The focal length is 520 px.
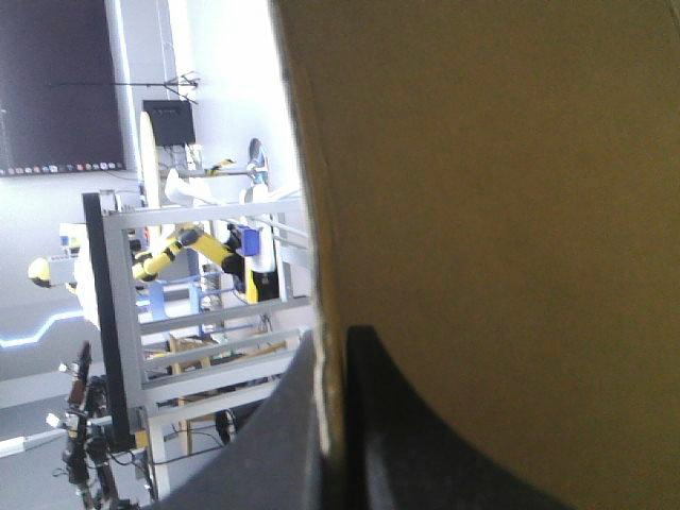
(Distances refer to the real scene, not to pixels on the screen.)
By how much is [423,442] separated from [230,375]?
1766mm

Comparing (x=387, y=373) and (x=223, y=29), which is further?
(x=223, y=29)

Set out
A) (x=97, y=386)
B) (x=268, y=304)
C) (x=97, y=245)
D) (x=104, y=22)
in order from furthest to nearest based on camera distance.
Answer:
(x=104, y=22) → (x=268, y=304) → (x=97, y=386) → (x=97, y=245)

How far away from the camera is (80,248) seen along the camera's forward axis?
2449mm

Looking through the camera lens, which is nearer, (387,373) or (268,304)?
(387,373)

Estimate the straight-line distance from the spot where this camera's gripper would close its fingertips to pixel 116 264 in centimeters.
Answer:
160.5

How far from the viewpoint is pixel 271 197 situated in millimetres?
2342

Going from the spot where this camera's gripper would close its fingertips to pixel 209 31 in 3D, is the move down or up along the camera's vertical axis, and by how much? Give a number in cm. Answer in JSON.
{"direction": "up", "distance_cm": 166.0}

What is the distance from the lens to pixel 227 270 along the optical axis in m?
3.66

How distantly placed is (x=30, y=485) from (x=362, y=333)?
446.0 cm

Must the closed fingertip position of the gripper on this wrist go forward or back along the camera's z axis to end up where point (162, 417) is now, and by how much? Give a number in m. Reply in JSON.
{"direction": "forward", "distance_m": 1.590}

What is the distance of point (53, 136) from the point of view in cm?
488.5

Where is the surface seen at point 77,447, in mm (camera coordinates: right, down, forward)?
(-910, 772, 1867)

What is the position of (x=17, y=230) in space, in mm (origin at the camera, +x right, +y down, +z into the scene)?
(-2918, 14, 4865)

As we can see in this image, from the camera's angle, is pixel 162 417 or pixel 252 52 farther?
pixel 252 52

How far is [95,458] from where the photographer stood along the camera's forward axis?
6.234 feet

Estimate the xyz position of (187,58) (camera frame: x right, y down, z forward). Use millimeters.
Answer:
(-1446, -1654, 5145)

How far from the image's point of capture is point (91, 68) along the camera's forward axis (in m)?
4.96

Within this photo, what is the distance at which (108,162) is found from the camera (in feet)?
16.75

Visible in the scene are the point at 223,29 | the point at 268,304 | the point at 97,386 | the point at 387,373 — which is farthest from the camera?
the point at 223,29

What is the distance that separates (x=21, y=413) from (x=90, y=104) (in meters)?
2.95

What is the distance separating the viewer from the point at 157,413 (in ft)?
5.59

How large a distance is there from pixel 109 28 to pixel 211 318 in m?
3.63

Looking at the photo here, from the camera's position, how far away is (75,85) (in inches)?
193.67

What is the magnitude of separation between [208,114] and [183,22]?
3.445 feet

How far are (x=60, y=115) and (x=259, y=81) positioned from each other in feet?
8.25

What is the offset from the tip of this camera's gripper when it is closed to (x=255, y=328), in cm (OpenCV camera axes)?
(-67.5, 80.8, 427.0)
